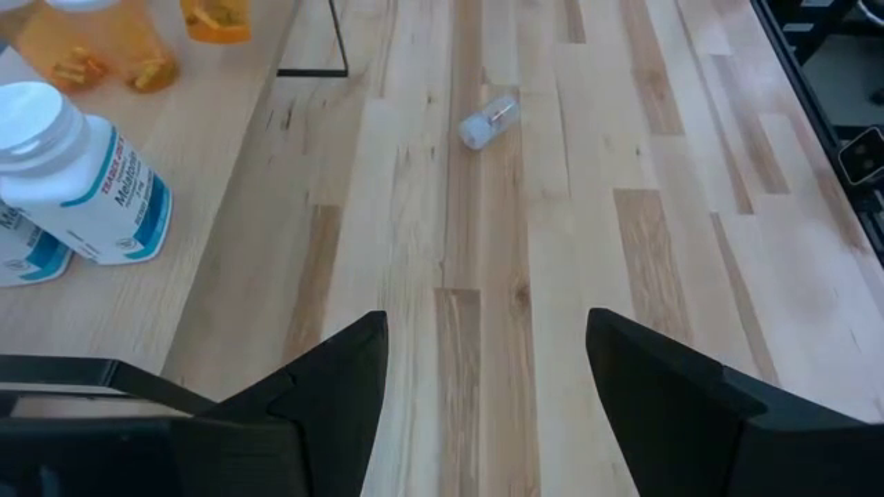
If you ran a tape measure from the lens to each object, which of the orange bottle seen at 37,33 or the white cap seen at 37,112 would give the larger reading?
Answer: The orange bottle
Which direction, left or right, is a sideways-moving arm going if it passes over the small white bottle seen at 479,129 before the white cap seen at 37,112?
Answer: Left
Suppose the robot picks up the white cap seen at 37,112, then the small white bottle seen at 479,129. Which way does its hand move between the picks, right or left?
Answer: Right
